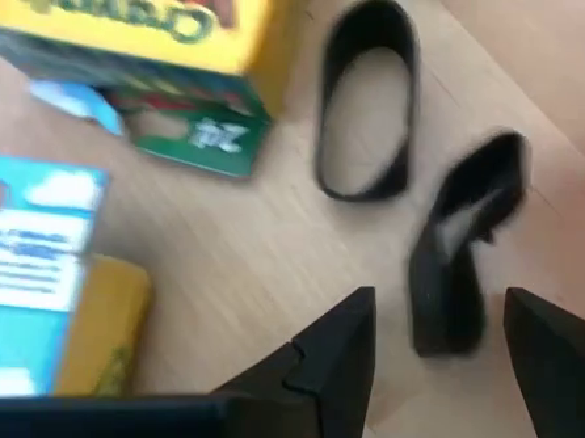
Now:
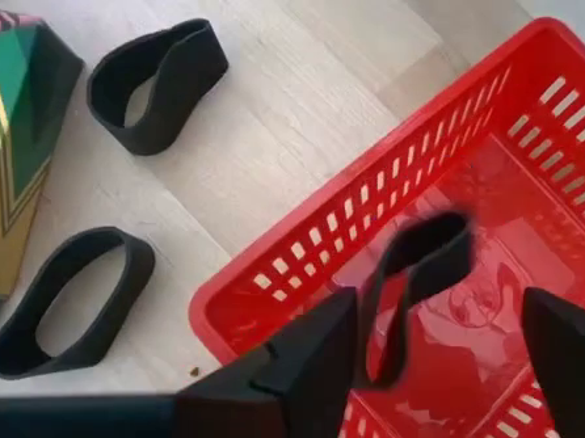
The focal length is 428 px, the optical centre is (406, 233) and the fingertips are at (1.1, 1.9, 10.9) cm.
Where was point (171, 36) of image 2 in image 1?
out of view
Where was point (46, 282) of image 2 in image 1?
[328, 83]
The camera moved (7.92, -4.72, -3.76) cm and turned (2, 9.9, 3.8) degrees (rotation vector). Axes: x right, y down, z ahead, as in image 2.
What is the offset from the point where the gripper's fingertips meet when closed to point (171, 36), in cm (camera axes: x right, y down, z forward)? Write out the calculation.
In image 1: out of view, so can't triangulate
Depth by eye ≈ 16.7 cm
Right of the camera ≈ -9.3 cm
Down from the camera ≈ -7.8 cm
Offset = (right, down, depth) − fingertips = (-9.3, -7.8, 16.7) − (1.1, 1.9, 10.9) = (-10.4, -9.7, 5.8) cm
Is that point where the fingertips would close? no
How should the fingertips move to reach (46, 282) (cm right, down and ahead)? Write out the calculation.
In image 1: (328, 83)
Lens distortion: small
With the camera's turn undone = (328, 83) rotated by (-2, -9.9, -3.8) degrees = (240, 101)
Parallax in x = 240 − 46 = 194 px
Pixels from centre = 240 − 406 = -166 px
Depth = (focal length × move right − pixels from centre × move ahead) / parallax = (428 × 7.92 − (-166) × (-3.76)) / 194 = (3389.76 − 624.16) / 194 = 2765.6 / 194 = 14.3 cm
Right of the camera ≈ -12.2 cm
Down from the camera ≈ 1.7 cm
Offset = (right, down, depth) − fingertips = (-12.2, 1.7, 14.3) − (1.1, 1.9, 10.9) = (-13.3, -0.2, 3.4) cm
Is that point where the fingertips would close? no
